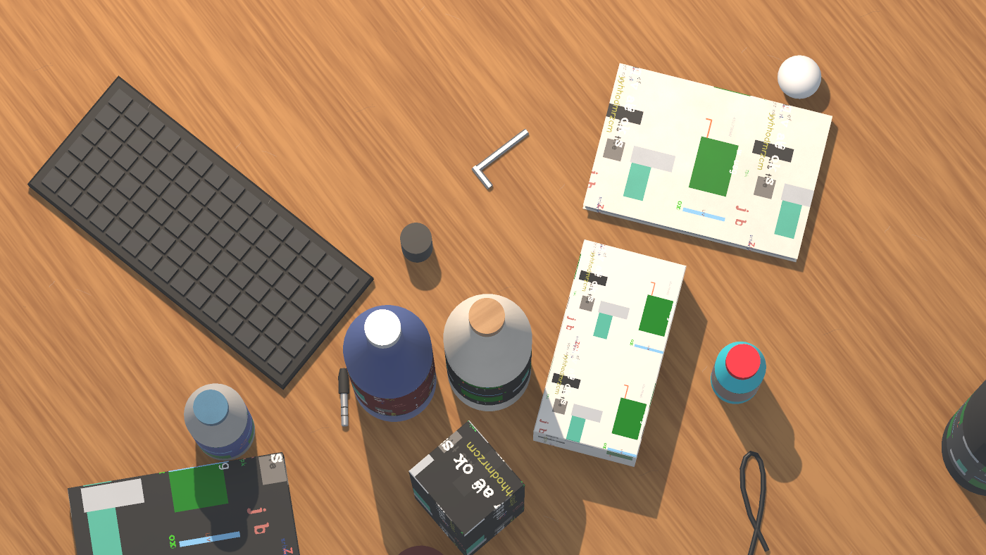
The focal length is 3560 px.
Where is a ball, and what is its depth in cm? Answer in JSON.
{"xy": [799, 77], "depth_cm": 322.7}
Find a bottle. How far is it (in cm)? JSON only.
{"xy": [488, 351], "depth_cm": 299.2}
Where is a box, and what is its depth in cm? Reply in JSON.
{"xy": [608, 353], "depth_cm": 315.7}
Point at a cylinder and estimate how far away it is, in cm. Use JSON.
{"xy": [416, 242], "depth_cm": 319.7}
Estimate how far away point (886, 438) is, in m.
3.209
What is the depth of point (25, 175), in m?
3.255
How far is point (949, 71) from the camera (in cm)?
326.7
